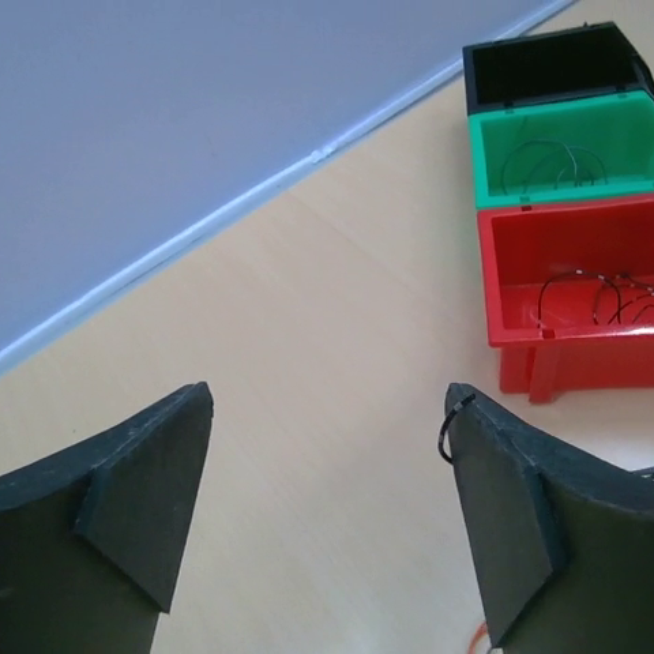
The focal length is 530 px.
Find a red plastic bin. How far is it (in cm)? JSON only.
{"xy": [579, 348], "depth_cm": 32.1}
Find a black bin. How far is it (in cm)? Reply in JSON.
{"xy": [582, 61], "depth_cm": 51.9}
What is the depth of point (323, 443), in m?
0.39
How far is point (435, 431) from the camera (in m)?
0.38
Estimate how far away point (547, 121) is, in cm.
44.5
